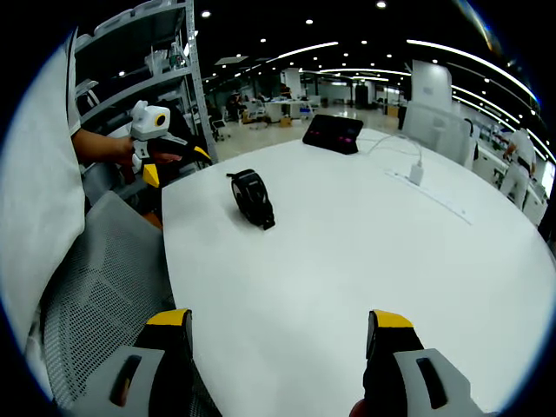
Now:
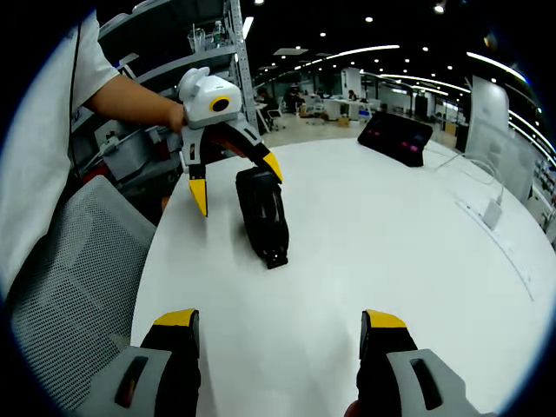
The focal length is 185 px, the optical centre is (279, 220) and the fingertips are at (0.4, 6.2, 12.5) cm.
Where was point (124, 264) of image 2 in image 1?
[143, 264]
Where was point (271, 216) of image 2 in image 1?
[259, 200]
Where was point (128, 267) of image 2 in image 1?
[147, 266]
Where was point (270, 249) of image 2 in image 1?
[263, 218]
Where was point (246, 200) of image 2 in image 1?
[239, 194]
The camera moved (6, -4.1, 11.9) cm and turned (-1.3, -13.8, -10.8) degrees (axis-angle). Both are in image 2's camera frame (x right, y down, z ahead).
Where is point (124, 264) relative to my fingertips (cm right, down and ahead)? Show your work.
In image 1: (143, 264)
Lens distortion: too large to triangulate
Depth by eye ~ 21.1 cm
Right of the camera ~ -24.8 cm
Down from the camera ~ 7.1 cm
From the fingertips = (right, down, depth) - fingertips = (-24.8, 7.1, 21.1) - (0.4, 6.2, 12.5) = (-25.2, 0.9, 8.6) cm
Would closing now pinch that exact spot? no
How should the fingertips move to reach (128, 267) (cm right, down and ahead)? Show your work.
In image 1: (147, 266)
Lens distortion: too large to triangulate
Depth by eye ~ 21.8 cm
Right of the camera ~ -24.7 cm
Down from the camera ~ 7.6 cm
From the fingertips = (right, down, depth) - fingertips = (-24.7, 7.6, 21.8) - (0.4, 6.2, 12.5) = (-25.1, 1.4, 9.3) cm
Would closing now pinch that exact spot? no
